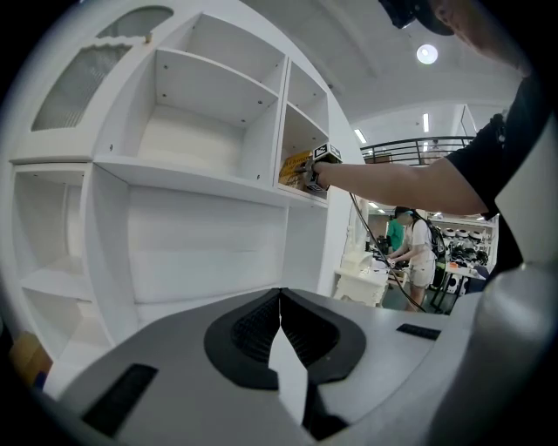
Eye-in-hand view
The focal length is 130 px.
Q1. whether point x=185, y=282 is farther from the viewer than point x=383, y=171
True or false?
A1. True

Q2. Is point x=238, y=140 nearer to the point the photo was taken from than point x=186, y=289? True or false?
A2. False

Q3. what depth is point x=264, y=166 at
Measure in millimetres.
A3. Around 362 millimetres

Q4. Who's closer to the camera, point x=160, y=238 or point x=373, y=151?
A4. Point x=160, y=238

